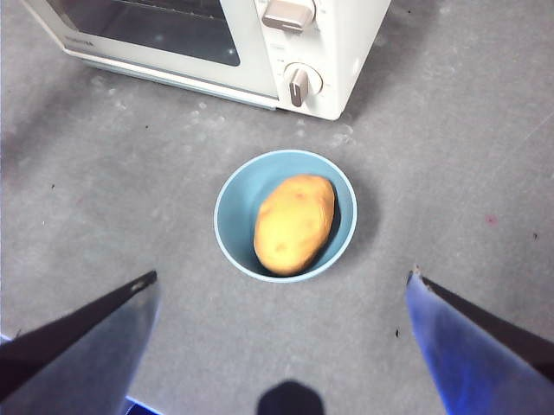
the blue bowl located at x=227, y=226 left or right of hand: left
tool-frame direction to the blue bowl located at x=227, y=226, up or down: down
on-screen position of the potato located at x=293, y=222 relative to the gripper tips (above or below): above
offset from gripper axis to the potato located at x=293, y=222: 0.9 centimeters to the right, then 5.6 centimeters down
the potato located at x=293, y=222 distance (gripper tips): 18.6 centimeters
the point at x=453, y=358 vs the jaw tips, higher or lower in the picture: lower
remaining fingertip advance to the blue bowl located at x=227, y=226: 19.8 centimeters
